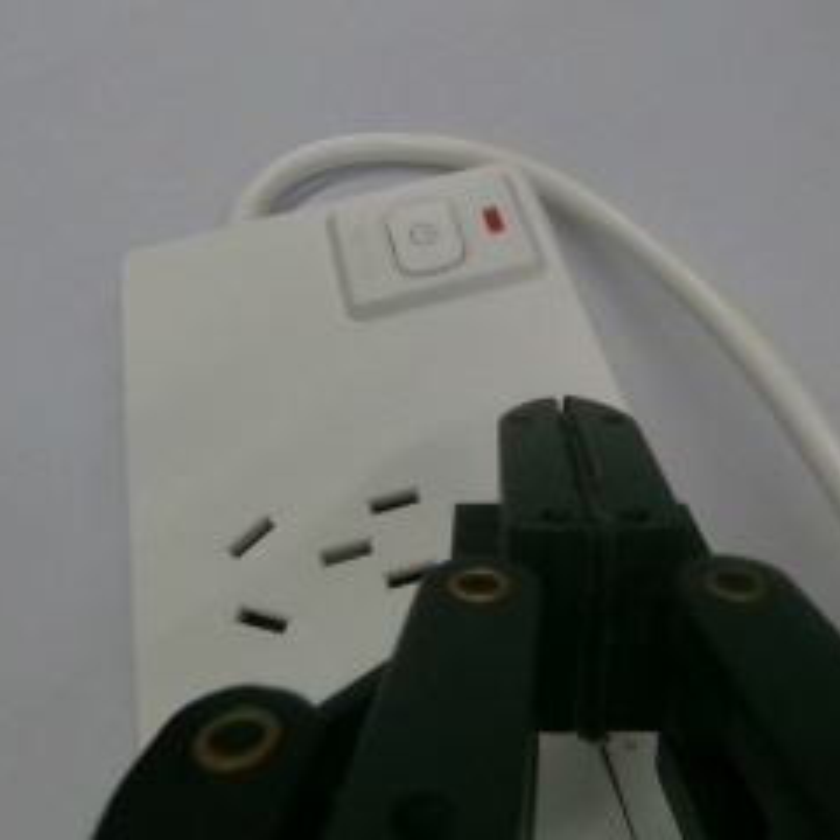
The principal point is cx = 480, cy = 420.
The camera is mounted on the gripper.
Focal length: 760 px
how far is the socket from the camera along each axis (x right, y down, z forward)? give three numbers in m.

(-0.023, 0.021, 0.119)

Using a camera-centered coordinate system with x right, y down, z forward, where is the switch, in m?

(-0.011, -0.034, 0.147)

